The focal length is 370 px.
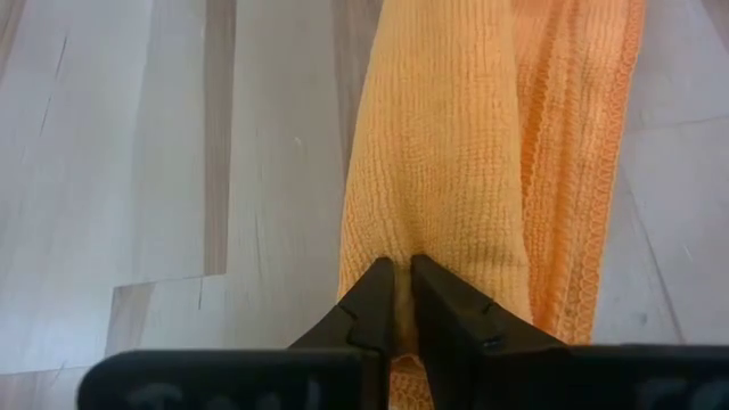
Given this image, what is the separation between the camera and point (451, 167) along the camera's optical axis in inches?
4.17

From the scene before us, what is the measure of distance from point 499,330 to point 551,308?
69 mm

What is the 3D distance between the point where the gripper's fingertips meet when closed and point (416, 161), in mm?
32

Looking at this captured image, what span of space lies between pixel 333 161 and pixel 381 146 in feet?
0.174

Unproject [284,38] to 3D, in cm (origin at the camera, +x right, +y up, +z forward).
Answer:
(-4.0, 8.4, 18.4)

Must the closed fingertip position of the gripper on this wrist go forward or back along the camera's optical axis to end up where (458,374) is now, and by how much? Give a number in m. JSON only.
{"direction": "back", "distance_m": 0.039}

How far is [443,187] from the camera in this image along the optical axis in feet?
0.347

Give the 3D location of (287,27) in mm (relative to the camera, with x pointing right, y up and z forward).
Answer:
(-39, 90, 185)

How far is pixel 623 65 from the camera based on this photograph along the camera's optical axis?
14.1 centimetres

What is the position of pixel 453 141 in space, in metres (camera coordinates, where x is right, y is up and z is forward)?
(0.026, 0.019, 0.108)

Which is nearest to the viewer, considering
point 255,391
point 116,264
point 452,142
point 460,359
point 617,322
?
point 255,391

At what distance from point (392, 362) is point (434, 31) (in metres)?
0.101

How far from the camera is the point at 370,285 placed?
8.4cm

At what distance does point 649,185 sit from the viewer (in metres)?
0.137

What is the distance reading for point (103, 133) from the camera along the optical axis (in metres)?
0.182

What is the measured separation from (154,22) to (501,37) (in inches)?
7.23

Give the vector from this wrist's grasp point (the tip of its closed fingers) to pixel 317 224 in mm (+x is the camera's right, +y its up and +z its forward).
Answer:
(-30, 11, 46)

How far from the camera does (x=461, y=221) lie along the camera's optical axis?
0.335 feet

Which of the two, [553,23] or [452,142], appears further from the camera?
[553,23]

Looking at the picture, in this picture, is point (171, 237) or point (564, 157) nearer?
point (564, 157)

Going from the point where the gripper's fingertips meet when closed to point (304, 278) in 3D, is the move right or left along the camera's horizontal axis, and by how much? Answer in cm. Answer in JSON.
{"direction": "left", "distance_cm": 3.5}

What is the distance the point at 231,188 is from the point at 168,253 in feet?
0.127

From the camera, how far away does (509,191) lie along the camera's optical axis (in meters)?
0.103

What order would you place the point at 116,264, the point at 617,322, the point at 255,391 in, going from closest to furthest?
the point at 255,391
the point at 617,322
the point at 116,264

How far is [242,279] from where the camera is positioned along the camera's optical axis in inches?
5.97

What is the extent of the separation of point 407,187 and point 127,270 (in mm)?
131

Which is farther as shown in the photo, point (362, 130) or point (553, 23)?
point (553, 23)
